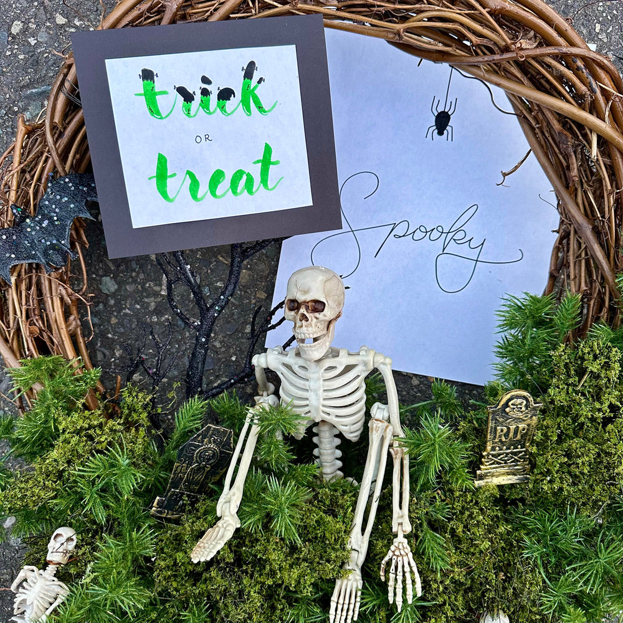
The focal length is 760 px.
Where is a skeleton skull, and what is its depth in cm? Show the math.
Position in the image: (314, 308)
Edge pixels: (312, 361), (316, 266)
Span in the image = sqrt((316 - 312)^2 + (361 - 266)^2) = 95 px
Actual span: about 6.4 cm
Depth = focal length * actual span / span in the image = 760 * 6.4 / 95 = 51.2 cm
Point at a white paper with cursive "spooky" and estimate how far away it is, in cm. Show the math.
Position in the image: (425, 211)
Edge pixels: (400, 52), (448, 378)
Span in the image = sqrt((448 - 400)^2 + (378 - 52)^2) = 330 px
Actual span: about 28.1 cm
Depth = focal length * actual span / span in the image = 760 * 28.1 / 330 = 64.7 cm
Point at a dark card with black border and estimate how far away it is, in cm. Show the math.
Position in the image: (210, 131)
Edge pixels: (86, 126), (331, 137)
Span in the image = sqrt((331 - 86)^2 + (137 - 126)^2) = 245 px
Actual span: about 18.5 cm
Depth = focal length * actual span / span in the image = 760 * 18.5 / 245 = 57.4 cm
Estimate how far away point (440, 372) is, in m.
0.650
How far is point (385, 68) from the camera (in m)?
0.643
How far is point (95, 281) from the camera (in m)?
0.642
